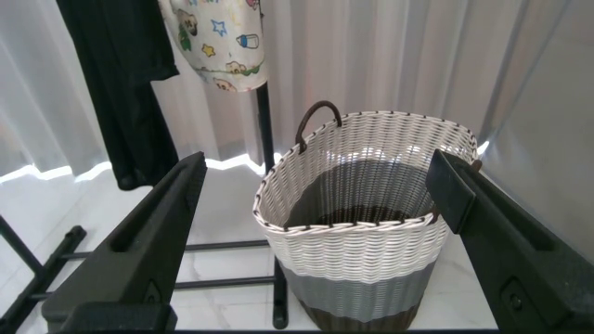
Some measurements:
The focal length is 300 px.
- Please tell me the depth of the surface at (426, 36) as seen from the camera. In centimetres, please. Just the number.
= 120.4
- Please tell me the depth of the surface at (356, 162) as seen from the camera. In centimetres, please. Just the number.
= 84.4
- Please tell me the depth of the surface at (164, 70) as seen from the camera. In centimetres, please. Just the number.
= 42.0
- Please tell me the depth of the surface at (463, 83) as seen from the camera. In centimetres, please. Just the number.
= 132.3
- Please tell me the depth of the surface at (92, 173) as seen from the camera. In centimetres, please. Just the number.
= 133.8
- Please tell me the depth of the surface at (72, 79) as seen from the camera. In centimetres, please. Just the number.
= 119.4
